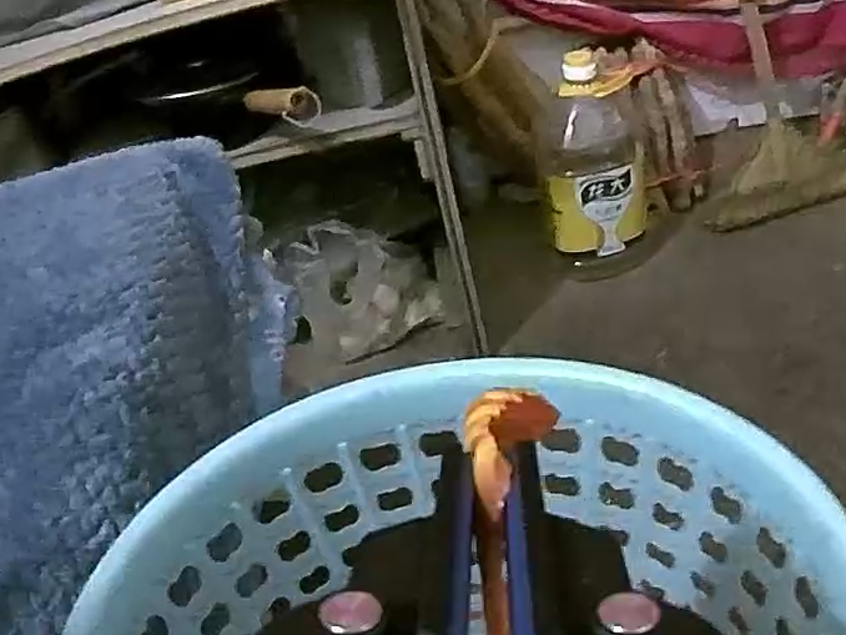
Q: A vertical line starts at the photo's centre and slides sideways. To reach a side edge without ever crossing the oil bottle at (594, 161), which way should it slide, left or right?
A: left
Q: Which way does the oil bottle at (594, 161) travel if it's shoved outward, away from the photo's middle, right or left?
A: right
